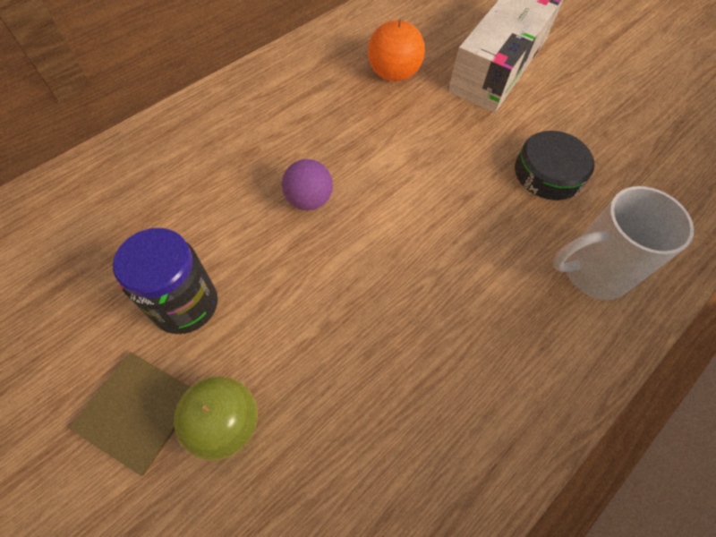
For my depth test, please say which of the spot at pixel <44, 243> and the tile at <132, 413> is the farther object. The spot at pixel <44, 243>
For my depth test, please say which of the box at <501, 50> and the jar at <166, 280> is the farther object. The box
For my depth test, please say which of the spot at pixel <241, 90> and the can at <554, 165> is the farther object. The spot at pixel <241, 90>
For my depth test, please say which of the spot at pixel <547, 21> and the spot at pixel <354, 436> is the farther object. The spot at pixel <547, 21>
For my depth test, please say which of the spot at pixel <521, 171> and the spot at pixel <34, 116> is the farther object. The spot at pixel <34, 116>
